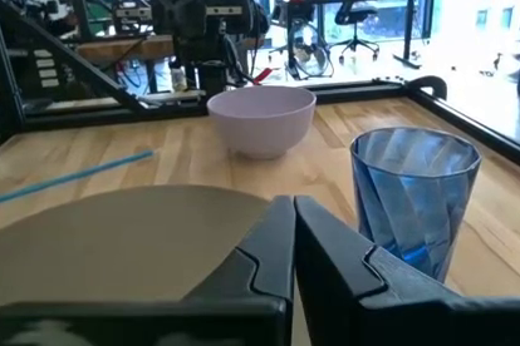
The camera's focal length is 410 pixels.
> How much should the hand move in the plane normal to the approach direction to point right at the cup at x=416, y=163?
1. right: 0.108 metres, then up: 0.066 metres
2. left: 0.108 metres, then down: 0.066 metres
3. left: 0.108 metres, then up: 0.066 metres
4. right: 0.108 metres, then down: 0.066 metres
4
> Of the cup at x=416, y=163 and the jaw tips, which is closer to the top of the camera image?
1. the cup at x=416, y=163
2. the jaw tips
1
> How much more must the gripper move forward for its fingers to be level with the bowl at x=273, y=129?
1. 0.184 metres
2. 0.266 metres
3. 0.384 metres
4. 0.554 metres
3
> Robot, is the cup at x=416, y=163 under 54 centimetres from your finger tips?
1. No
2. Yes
2
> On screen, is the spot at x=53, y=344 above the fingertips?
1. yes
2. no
2
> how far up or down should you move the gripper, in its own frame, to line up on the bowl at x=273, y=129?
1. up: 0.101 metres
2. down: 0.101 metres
2
